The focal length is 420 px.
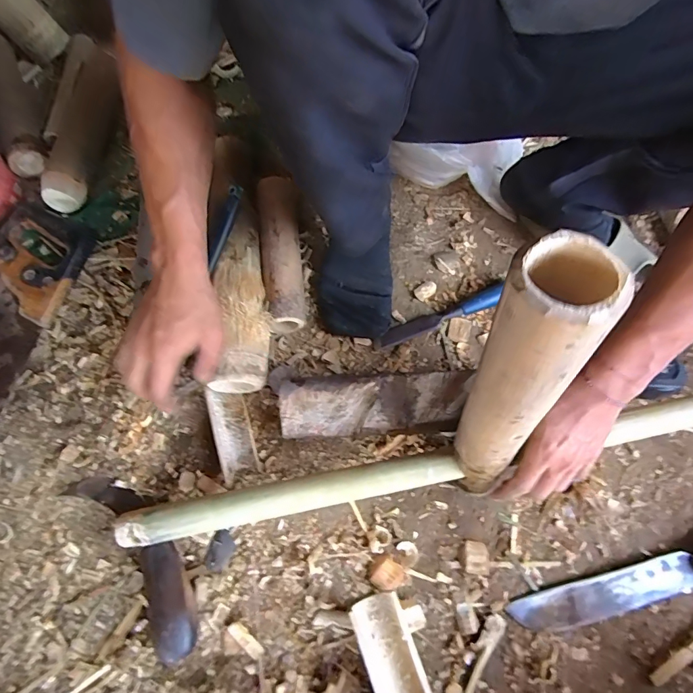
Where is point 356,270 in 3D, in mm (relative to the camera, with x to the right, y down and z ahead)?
(13, -101, 564)

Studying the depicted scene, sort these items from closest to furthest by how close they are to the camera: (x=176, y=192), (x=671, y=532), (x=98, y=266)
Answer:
(x=176, y=192) → (x=671, y=532) → (x=98, y=266)

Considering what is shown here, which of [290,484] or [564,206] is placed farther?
[564,206]

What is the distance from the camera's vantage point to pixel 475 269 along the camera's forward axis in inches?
24.02

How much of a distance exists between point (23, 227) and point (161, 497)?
1.339ft

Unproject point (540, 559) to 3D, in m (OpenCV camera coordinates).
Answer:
(0.217, 0.237, 0.472)

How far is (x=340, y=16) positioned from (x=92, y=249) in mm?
522

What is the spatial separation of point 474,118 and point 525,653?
0.549m

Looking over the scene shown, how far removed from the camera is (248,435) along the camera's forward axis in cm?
51.2

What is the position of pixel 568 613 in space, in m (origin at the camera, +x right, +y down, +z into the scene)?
(0.233, 0.281, 0.444)

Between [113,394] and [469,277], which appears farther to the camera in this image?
[469,277]

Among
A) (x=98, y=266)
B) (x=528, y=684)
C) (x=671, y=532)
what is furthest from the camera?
(x=98, y=266)

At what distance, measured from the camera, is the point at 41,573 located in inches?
18.15

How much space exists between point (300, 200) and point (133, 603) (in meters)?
0.541

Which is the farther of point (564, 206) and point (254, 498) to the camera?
point (564, 206)

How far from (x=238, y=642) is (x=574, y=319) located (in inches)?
17.88

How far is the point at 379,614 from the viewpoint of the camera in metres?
0.446

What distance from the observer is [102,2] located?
81.0 centimetres

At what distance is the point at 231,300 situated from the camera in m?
0.493

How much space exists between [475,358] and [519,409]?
0.915ft

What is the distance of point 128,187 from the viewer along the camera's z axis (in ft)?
2.032

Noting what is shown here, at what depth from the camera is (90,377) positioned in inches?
21.00

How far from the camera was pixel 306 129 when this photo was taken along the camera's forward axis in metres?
0.284
